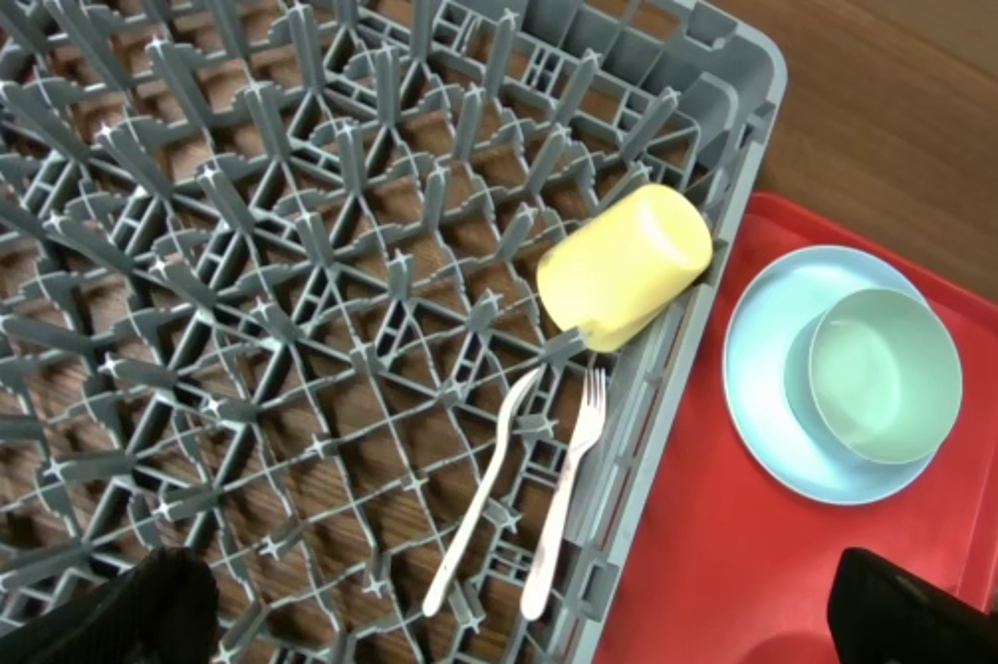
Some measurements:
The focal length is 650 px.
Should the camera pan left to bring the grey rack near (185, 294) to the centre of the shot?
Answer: yes
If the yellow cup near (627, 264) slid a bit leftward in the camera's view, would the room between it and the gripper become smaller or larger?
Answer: smaller
